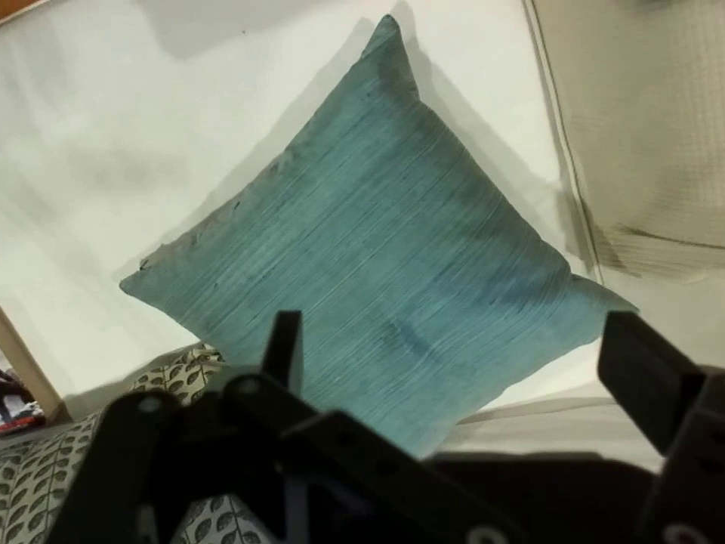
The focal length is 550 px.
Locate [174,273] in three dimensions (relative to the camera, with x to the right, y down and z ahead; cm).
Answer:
(-18.6, 0.1, 54.0)

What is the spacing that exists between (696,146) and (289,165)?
346 mm

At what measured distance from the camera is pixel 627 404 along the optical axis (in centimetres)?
14.5

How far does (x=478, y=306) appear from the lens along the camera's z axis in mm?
501

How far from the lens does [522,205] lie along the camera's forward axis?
642 mm

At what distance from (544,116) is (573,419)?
38.3 centimetres

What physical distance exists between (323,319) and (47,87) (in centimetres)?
37.1

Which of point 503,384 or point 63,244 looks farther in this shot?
point 63,244

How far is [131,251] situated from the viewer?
62.5 centimetres

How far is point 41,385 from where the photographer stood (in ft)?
2.221

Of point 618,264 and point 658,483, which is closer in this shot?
point 658,483

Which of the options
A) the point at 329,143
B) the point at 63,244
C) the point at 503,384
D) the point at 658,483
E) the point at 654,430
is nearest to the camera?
the point at 658,483

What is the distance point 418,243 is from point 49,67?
41.1 centimetres

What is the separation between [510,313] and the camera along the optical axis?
1.659 ft

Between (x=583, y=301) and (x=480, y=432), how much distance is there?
27.7 cm

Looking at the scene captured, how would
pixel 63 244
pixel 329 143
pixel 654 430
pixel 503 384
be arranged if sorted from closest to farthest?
pixel 654 430, pixel 329 143, pixel 503 384, pixel 63 244

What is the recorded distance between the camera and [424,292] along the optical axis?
0.498 m

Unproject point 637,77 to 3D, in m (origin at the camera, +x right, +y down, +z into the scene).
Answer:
(0.238, -0.169, 0.489)

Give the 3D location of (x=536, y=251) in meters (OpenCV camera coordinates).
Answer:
(0.163, -0.019, 0.527)

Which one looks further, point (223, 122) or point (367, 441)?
point (223, 122)

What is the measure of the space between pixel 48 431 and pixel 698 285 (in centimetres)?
75.3

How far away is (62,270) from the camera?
63.1 centimetres

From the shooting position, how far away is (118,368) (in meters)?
0.683
